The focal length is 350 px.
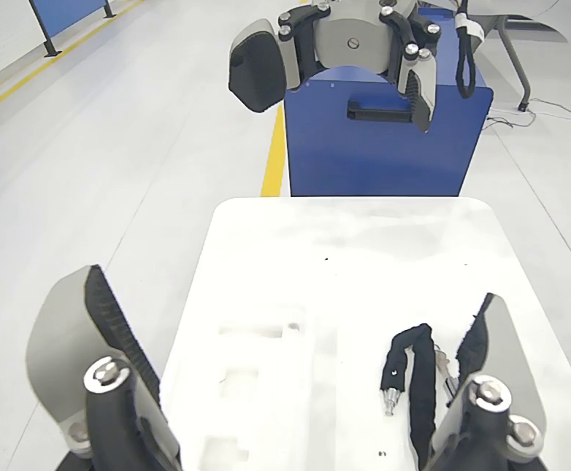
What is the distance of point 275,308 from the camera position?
0.54 metres

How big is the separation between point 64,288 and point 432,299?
0.57 m

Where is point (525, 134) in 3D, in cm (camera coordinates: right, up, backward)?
(150.4, 63.9, -216.1)

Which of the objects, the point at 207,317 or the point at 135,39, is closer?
the point at 207,317

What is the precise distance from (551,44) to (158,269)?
4.09 meters

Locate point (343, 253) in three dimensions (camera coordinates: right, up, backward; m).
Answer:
(0.110, -0.035, -0.660)

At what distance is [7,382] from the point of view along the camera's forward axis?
112.5 centimetres

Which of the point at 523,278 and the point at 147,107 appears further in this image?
the point at 147,107

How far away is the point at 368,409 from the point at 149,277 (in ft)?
4.06

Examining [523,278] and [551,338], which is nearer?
[551,338]

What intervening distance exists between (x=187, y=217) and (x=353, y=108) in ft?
3.96

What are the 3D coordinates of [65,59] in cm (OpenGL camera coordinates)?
(-215.2, 171.9, -361.3)

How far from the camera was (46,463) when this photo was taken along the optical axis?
920mm

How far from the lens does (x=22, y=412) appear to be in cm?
104.1

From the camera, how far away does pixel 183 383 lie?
17.67 inches

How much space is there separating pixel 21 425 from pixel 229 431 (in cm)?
102.3

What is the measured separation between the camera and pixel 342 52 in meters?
0.27

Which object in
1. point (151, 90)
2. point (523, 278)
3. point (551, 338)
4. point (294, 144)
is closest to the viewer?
point (551, 338)

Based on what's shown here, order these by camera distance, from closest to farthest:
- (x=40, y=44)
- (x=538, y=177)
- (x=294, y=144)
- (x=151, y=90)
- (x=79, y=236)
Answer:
(x=294, y=144) < (x=79, y=236) < (x=538, y=177) < (x=151, y=90) < (x=40, y=44)

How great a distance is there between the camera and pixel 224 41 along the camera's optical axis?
362.1 cm

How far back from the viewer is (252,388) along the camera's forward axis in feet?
1.45

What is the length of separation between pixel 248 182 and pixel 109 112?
4.722 ft

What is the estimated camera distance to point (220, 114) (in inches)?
98.65
